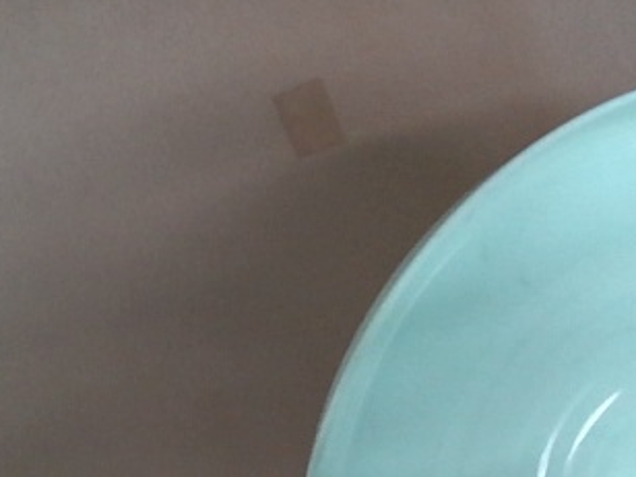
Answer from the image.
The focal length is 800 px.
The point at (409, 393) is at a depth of 14.9 cm.
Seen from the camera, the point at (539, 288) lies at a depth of 15.3 cm.
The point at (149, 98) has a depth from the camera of 35.9 cm.
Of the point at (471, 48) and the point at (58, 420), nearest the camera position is the point at (471, 48).
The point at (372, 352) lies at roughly 14.2 cm from the camera.
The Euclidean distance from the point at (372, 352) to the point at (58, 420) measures 32.3 cm.
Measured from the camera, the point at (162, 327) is 39.2 cm away.
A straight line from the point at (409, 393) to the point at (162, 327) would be 26.1 cm long.
